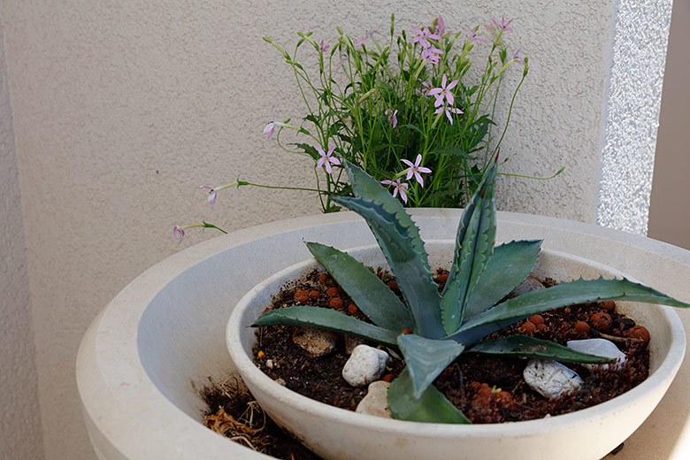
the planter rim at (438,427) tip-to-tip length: 271 mm
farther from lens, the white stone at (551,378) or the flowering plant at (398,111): the flowering plant
